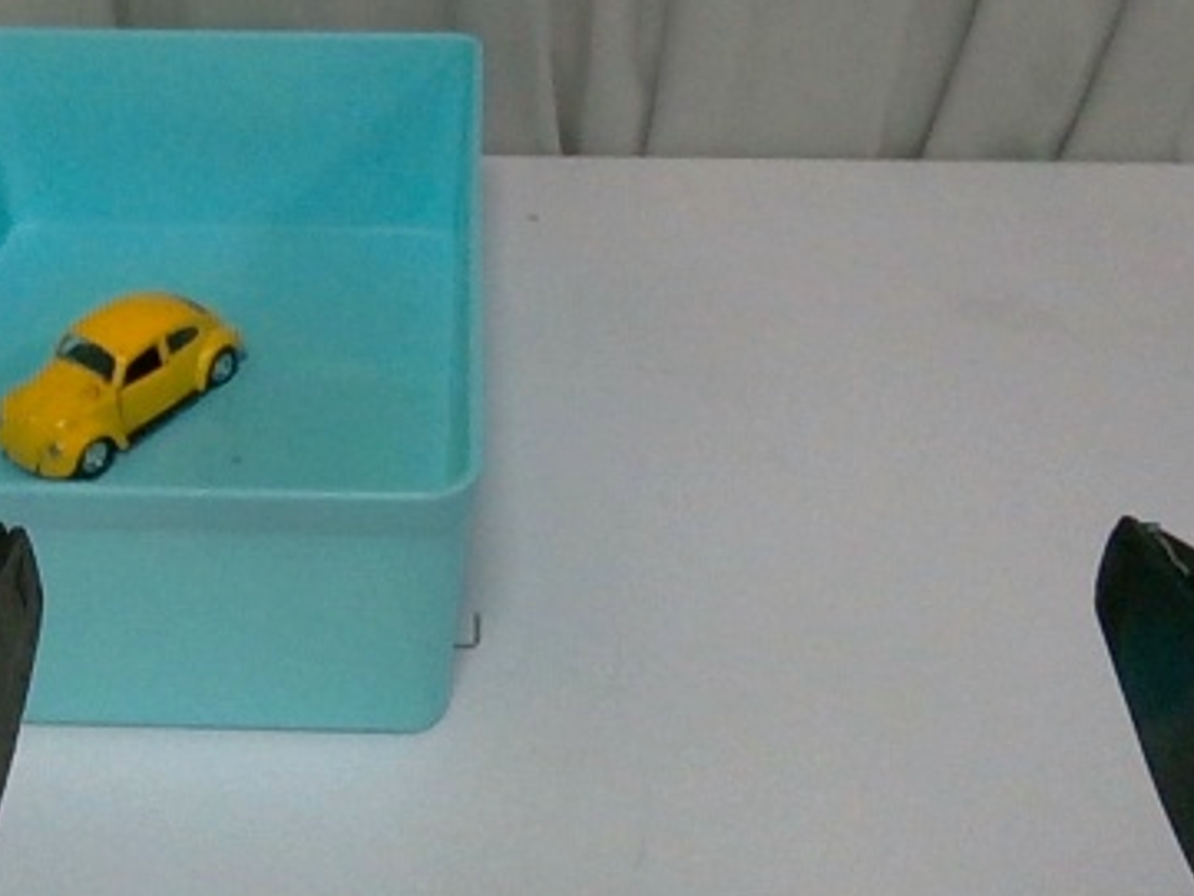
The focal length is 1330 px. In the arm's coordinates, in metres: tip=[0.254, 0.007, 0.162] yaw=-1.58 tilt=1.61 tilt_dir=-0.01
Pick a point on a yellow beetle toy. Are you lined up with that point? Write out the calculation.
Yellow beetle toy: pixel (117, 381)
Spot straight below the gripper: below the image
Offset right in the image: about -0.117 m
Offset up in the image: about 0.319 m
Image right, in the arm's axes = (cos(yaw), sin(yaw)) = (cos(-1.58), sin(-1.58)) = (-0.009, -1.000)
Image up, in the arm's axes = (-sin(yaw), cos(yaw)) = (1.000, -0.009)
Move = offset right * image right + offset up * image up = -0.117 * (-0.009, -1.000) + 0.319 * (1.000, -0.009) = (0.320, 0.114) m
New position = tip + move = (0.254, 0.007) + (0.320, 0.114) = (0.574, 0.121) m
Length of the move = sqrt(0.320^2 + 0.114^2) = 0.340 m
Lined up (within 0.02 m)? 0.340 >= 0.02, so no
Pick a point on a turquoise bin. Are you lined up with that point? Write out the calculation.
Turquoise bin: pixel (239, 610)
Spot straight below the gripper: below the image
Offset right in the image: about -0.056 m
Offset up in the image: about 0.189 m
Image right, in the arm's axes = (cos(yaw), sin(yaw)) = (cos(-1.58), sin(-1.58)) = (-0.009, -1.000)
Image up, in the arm's axes = (-sin(yaw), cos(yaw)) = (1.000, -0.009)
Move = offset right * image right + offset up * image up = -0.056 * (-0.009, -1.000) + 0.189 * (1.000, -0.009) = (0.190, 0.054) m
New position = tip + move = (0.254, 0.007) + (0.190, 0.054) = (0.444, 0.061) m
Length of the move = sqrt(0.190^2 + 0.054^2) = 0.198 m
Lined up (within 0.02 m)? 0.198 >= 0.02, so no
